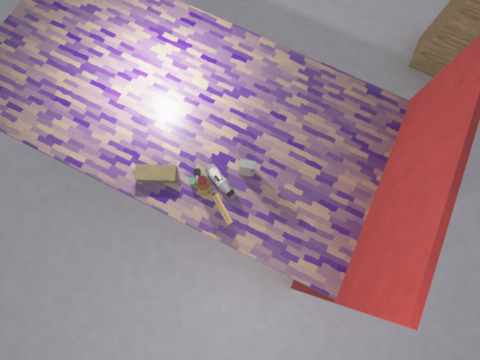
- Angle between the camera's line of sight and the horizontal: 74 deg
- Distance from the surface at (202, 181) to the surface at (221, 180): 11 centimetres
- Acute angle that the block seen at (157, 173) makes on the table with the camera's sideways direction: 1 deg
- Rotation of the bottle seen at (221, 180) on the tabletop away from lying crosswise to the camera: 51 deg
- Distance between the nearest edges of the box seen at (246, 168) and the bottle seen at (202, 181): 11 centimetres
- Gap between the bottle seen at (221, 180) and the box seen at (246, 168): 5 centimetres
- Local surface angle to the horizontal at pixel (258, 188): 0 deg
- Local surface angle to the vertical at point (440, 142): 0 deg
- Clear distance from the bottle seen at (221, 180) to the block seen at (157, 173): 11 centimetres
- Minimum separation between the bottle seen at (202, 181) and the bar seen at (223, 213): 2 centimetres
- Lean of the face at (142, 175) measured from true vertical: 90 deg
